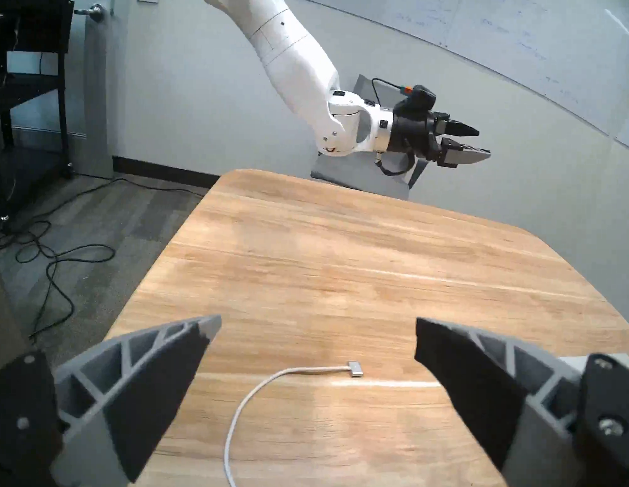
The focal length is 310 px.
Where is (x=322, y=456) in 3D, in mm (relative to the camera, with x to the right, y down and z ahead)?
(7, 187, 250)

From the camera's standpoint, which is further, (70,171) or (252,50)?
(70,171)

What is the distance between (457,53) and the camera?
1632 millimetres

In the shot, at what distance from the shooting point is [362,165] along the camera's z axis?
5.384 feet

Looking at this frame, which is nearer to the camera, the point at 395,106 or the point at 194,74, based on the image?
the point at 395,106

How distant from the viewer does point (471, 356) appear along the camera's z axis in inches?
3.09

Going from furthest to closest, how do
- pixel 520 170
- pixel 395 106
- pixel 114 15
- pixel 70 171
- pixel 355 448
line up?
pixel 520 170
pixel 70 171
pixel 114 15
pixel 395 106
pixel 355 448

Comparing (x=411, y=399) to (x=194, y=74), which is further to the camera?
(x=194, y=74)

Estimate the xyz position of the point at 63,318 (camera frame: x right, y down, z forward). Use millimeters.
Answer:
(-943, 286, 1021)

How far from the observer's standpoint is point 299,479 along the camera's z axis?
0.230m

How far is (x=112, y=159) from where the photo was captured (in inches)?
71.59

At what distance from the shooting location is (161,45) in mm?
1493

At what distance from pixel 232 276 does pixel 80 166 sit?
77.94 inches

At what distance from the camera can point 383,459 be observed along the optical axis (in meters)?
0.260

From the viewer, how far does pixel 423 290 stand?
0.485 m

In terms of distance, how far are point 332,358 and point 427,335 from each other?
10.10 inches

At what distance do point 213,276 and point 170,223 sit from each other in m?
1.424

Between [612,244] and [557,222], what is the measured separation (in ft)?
1.795

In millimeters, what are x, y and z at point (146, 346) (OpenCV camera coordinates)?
(-46, 29, 80)

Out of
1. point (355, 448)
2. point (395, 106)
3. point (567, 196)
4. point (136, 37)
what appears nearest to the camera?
point (355, 448)

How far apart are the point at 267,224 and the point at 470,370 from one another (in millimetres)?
463

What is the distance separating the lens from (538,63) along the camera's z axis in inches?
65.83

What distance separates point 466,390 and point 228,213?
1.591 feet
